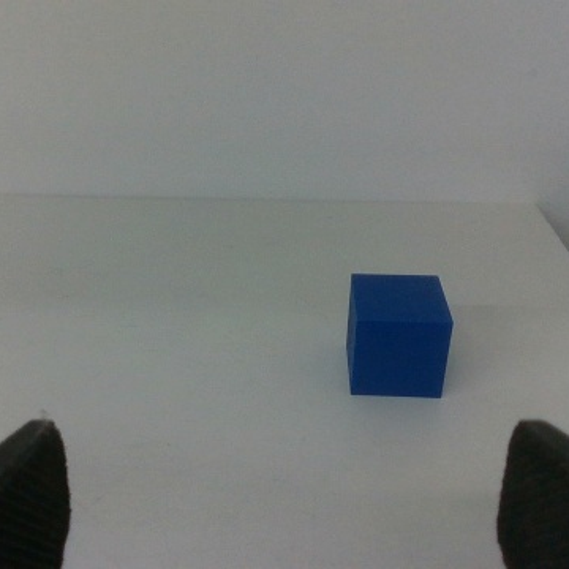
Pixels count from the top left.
(1) How far is the blue cube displaced sideways from the gripper fingers (cm)?
Solution: Right: 7.1 centimetres.
(2) How much does the wrist need to advance for the fingertips to be even with the blue cube (cm)?
Solution: 24.0 centimetres.
